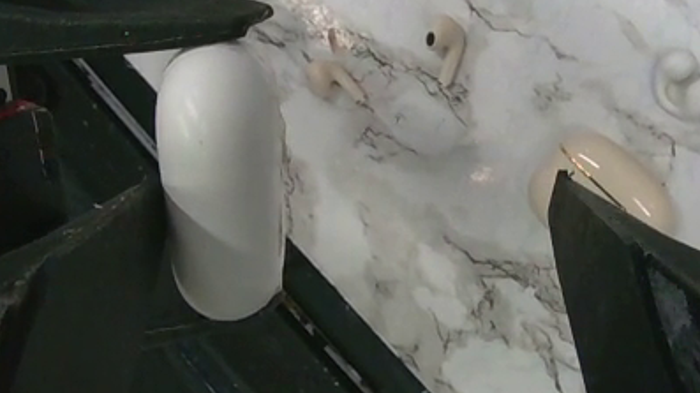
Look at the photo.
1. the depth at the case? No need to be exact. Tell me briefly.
The depth at the case is 14 cm.
